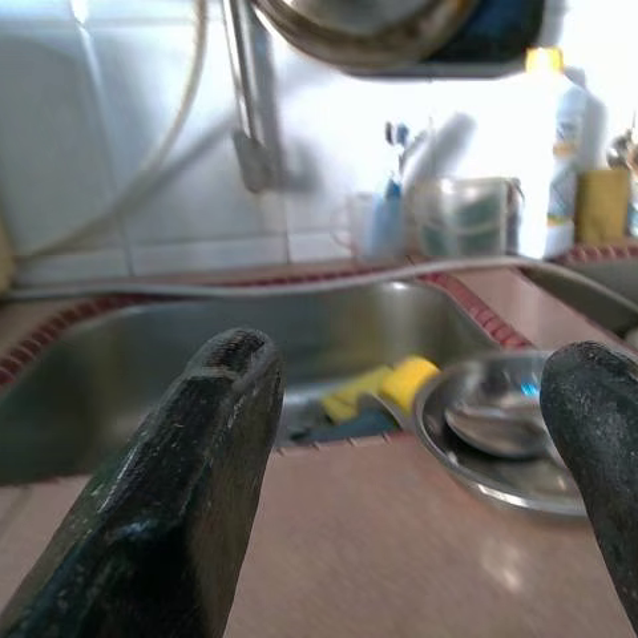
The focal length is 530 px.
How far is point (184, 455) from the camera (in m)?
0.063
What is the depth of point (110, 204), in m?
0.612
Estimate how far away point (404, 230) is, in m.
0.628
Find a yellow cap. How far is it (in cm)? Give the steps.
Position in the image: (548, 59)
Edge pixels: (527, 60), (562, 60)
Apparent span = 562 - 527 = 35 px
Actual span ≈ 3.8 cm
Distance = focal length · actual span / apparent span = 530 · 3.8 / 35 = 57.5 cm
